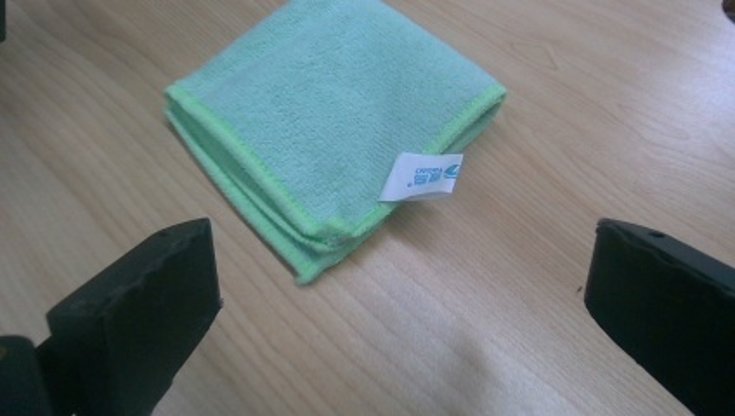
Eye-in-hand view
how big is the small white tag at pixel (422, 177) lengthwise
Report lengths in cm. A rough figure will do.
3 cm
